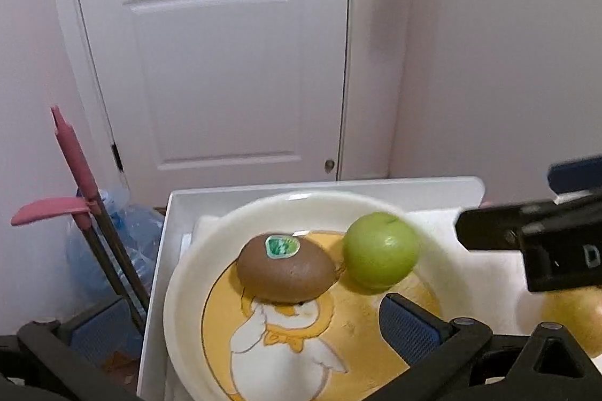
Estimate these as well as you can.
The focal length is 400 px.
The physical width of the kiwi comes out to 1.8 in.
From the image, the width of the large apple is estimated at 2.0 in.
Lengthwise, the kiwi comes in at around 2.5 in.
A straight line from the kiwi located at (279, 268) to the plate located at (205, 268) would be 2.1 in long.
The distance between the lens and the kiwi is 9.6 in.
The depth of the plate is 10.5 in.
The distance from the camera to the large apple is 9.5 in.
